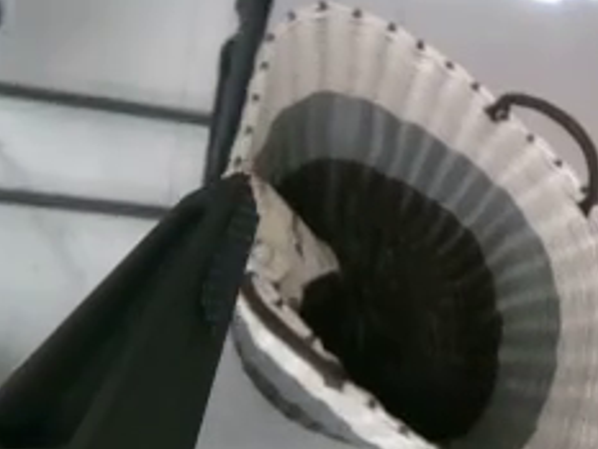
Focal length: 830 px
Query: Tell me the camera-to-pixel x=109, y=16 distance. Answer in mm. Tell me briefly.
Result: Pixel x=109, y=16 lies at roughly 1237mm from the camera.
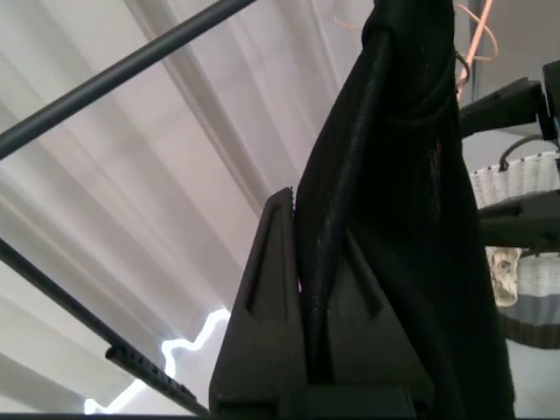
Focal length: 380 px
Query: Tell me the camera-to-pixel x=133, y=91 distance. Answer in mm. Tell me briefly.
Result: Pixel x=133, y=91 lies at roughly 894mm from the camera.
